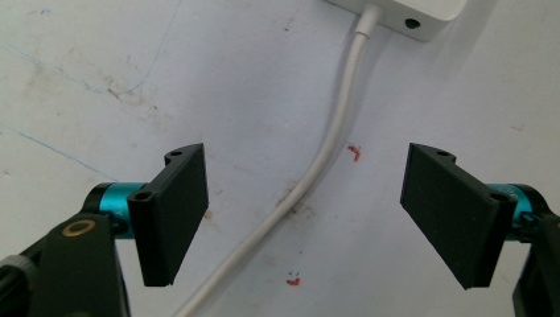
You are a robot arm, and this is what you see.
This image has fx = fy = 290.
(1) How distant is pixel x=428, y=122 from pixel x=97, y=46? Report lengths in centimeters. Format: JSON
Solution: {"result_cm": 23.5}
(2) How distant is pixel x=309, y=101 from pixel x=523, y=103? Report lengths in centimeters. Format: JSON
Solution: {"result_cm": 13.5}
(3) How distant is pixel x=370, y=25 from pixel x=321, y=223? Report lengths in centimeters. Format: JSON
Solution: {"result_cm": 12.9}
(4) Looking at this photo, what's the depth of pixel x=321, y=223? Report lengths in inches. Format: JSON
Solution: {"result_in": 7.7}
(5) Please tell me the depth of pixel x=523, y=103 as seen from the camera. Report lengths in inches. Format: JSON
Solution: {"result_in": 7.1}
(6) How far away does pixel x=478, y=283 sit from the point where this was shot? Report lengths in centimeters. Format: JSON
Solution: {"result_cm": 7.5}
